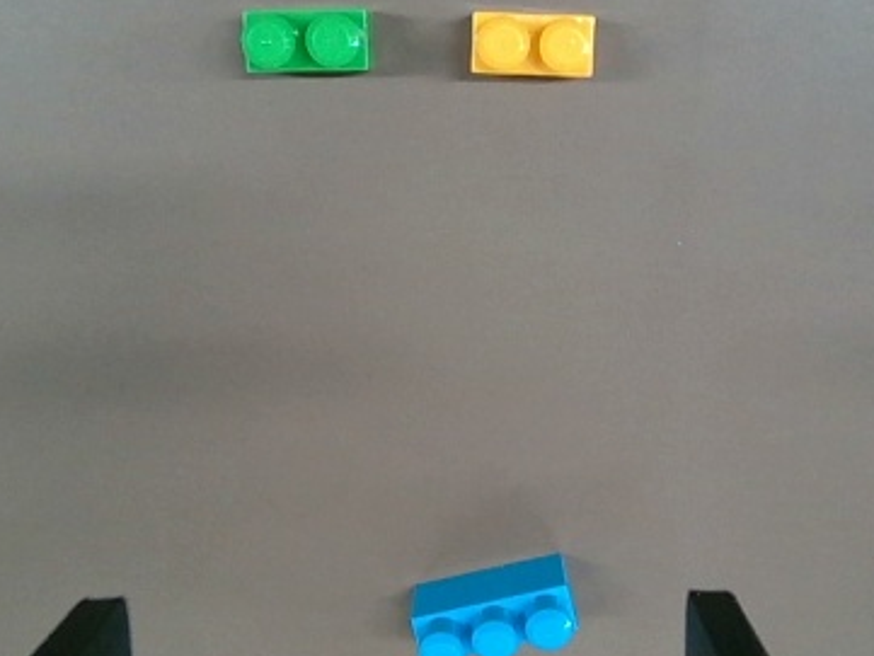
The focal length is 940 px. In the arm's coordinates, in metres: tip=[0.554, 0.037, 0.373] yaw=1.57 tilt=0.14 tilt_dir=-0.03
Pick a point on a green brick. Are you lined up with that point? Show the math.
Green brick: pixel (284, 39)
Where the gripper would land: (456, 213)
Offset right in the image ≈ -0.081 m
Offset up in the image ≈ 0.098 m
Image right, in the arm's axes = (cos(yaw), sin(yaw)) = (cos(1.57), sin(1.57)) = (0.001, 1.000)
Image up, in the arm's axes = (-sin(yaw), cos(yaw)) = (-1.000, 0.001)
Move = offset right × image right + offset up × image up = -0.081 × (0.001, 1.000) + 0.098 × (-1.000, 0.001) = (-0.098, -0.081) m
Target = tip + move = (0.554, 0.037) + (-0.098, -0.081) = (0.456, -0.044) m
Length of the move = √((-0.098)² + (-0.081)²) = 0.127 m
Lined up (within 0.02 m)? 0.127 ≥ 0.02, so no
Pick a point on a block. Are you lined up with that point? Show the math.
Block: pixel (483, 611)
Where the gripper would land: (456, 213)
Offset right in the image ≈ 0.011 m
Offset up in the image ≈ -0.228 m
Image right, in the arm's axes = (cos(yaw), sin(yaw)) = (cos(1.57), sin(1.57)) = (0.001, 1.000)
Image up, in the arm's axes = (-sin(yaw), cos(yaw)) = (-1.000, 0.001)
Move = offset right × image right + offset up × image up = 0.011 × (0.001, 1.000) + (-0.228) × (-1.000, 0.001) = (0.228, 0.011) m
Target = tip + move = (0.554, 0.037) + (0.228, 0.011) = (0.782, 0.048) m
Length of the move = √(0.228² + 0.011²) = 0.228 m
Lined up (within 0.02 m)? 0.228 ≥ 0.02, so no
